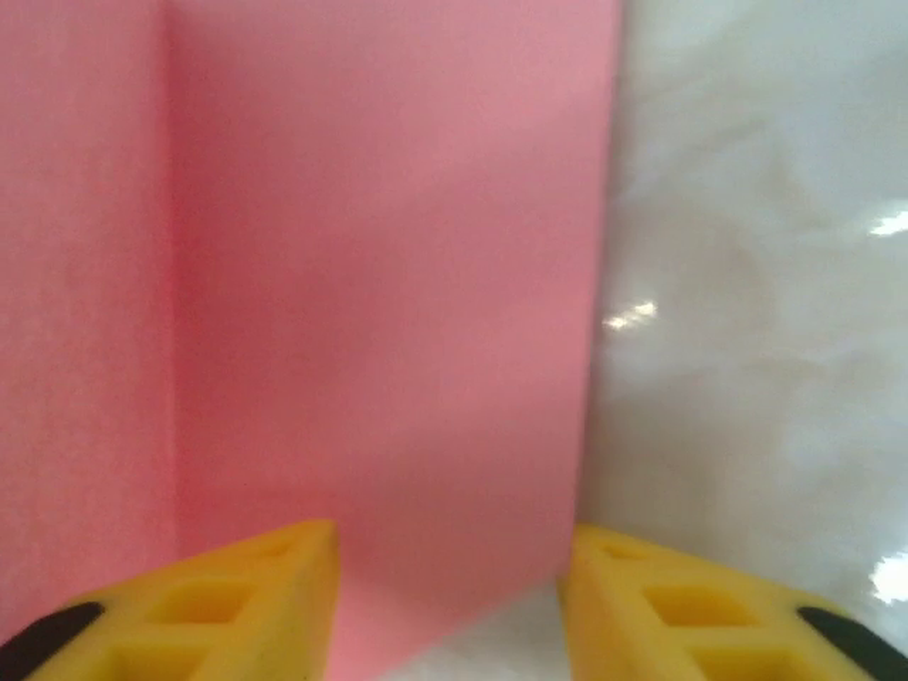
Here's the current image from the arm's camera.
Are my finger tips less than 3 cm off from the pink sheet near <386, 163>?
nope

